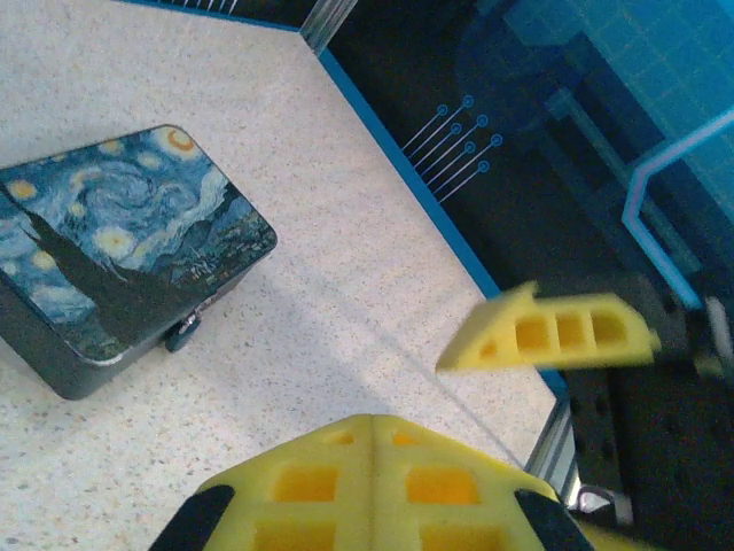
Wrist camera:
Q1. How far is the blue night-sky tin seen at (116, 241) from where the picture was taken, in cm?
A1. approximately 27.7 centimetres

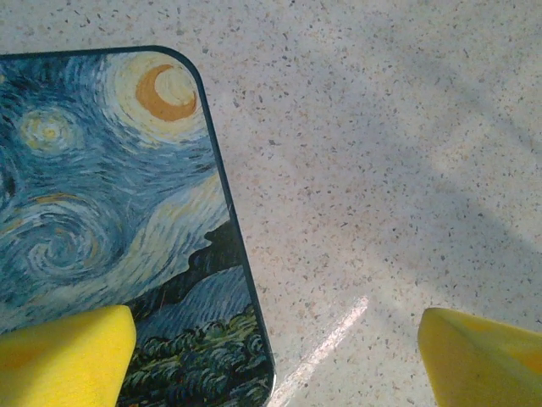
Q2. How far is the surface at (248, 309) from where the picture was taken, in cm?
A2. approximately 10.9 centimetres

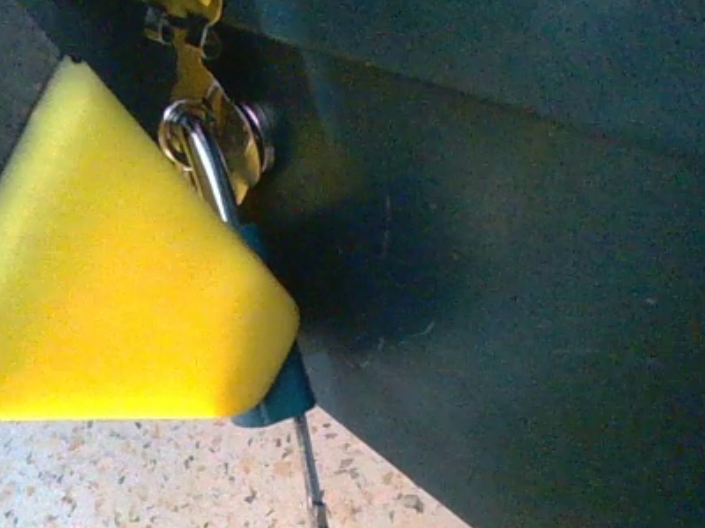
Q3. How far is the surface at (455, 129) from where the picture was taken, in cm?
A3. approximately 6.3 centimetres

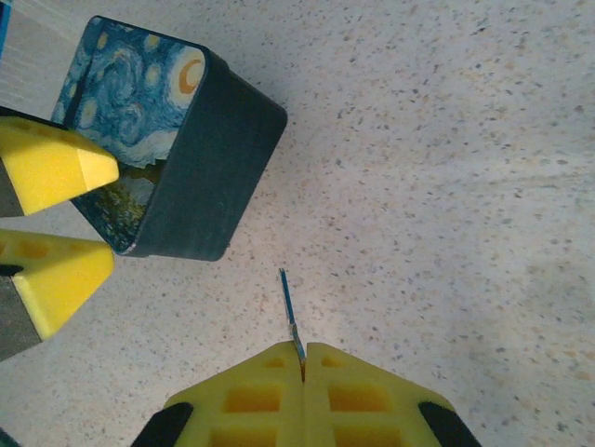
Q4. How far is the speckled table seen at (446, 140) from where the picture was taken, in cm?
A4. approximately 19.1 centimetres

